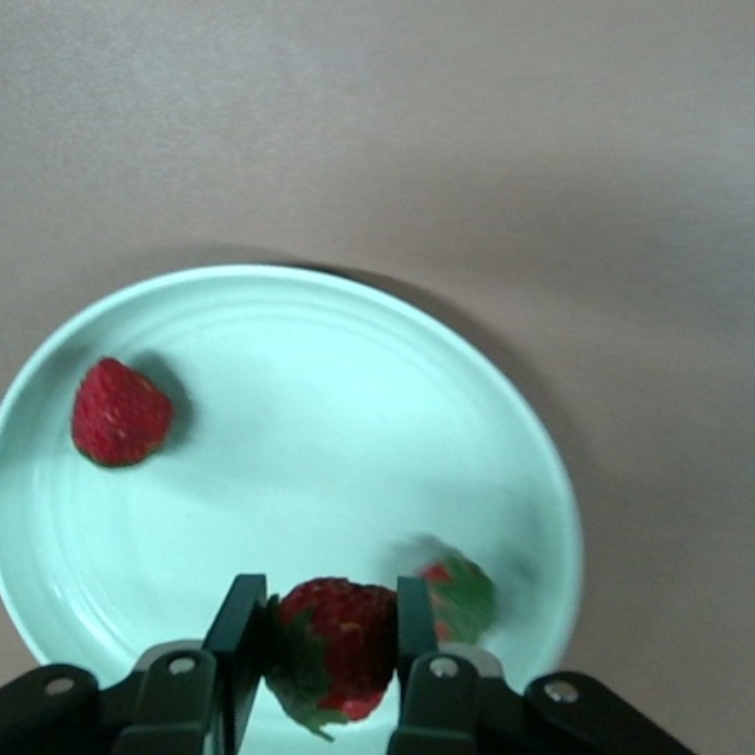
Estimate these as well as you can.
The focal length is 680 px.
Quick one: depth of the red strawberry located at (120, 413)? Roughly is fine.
204 millimeters
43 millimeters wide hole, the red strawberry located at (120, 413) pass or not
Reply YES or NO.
YES
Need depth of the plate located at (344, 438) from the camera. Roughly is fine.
220 millimeters
